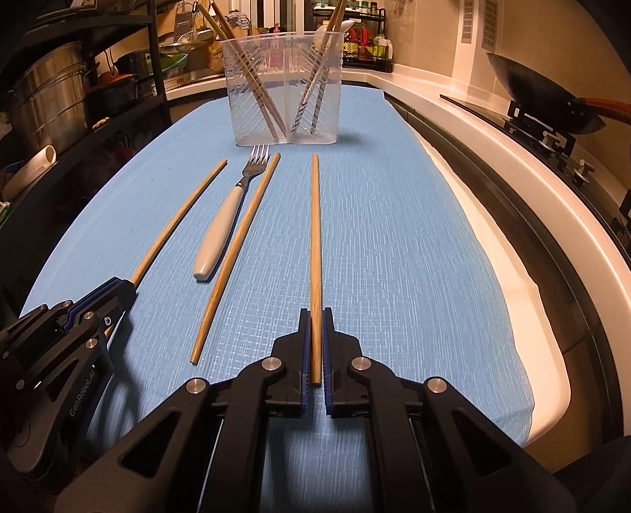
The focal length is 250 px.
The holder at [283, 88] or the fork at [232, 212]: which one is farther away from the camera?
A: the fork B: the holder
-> B: the holder
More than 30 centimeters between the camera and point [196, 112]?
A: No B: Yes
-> B: Yes
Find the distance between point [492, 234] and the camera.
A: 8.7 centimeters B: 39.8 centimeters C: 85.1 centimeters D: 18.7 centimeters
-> D: 18.7 centimeters
